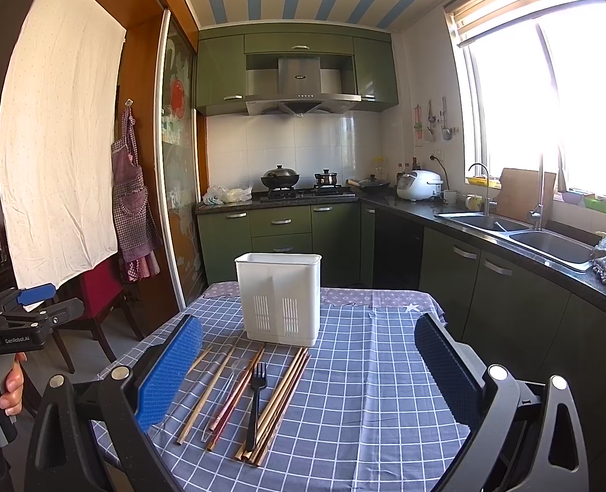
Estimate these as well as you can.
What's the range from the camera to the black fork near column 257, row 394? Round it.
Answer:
1ft
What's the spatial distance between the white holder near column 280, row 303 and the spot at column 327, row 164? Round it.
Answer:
7ft
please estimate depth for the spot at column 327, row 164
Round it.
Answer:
8ft
